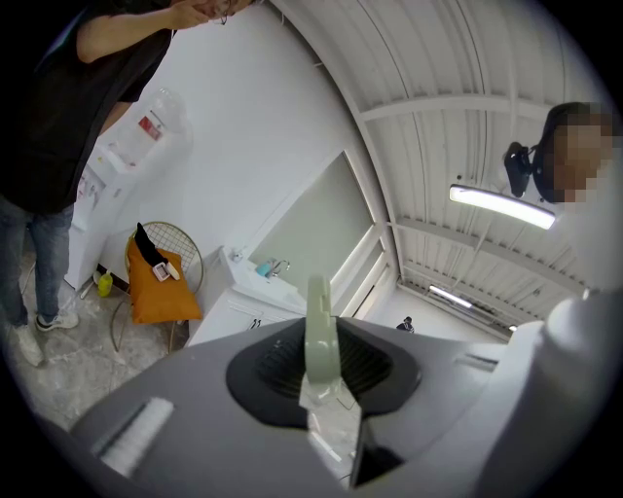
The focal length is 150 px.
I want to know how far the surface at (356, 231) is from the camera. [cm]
156.9 cm
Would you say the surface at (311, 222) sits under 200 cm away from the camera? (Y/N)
Y
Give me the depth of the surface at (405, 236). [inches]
87.2 in
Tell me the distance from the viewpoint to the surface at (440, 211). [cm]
147.8 cm
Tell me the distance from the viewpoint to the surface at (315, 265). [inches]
52.0 in
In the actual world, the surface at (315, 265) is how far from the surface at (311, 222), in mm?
404 mm
